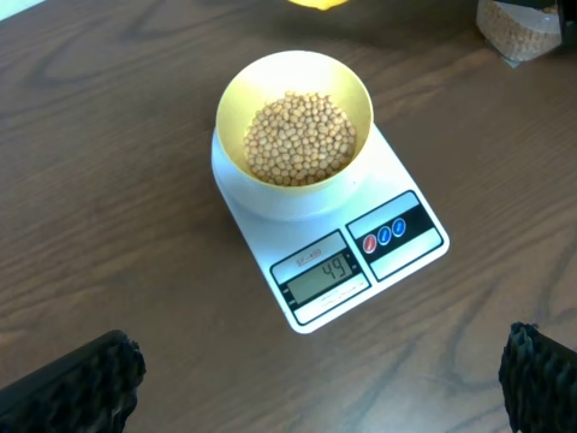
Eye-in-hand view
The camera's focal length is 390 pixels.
Q: Does the end effector have to travel left to line up with the white scale at (334, 256)?
A: no
Q: Looking at the image, is the pale-yellow bowl at (302, 71) situated on the gripper's left or right?
A: left
Q: How far is the pale-yellow bowl at (302, 71) displaced vertically from the end effector's aim, in the end effector frame? Use millimeters. A rough figure will do. Digits only. Count up as positive.
A: +38
Q: How far forward must the end effector still travel before its fingertips draw even with the pale-yellow bowl at (302, 71)? Use millimeters. A rough figure will do. Digits only.
A: 277
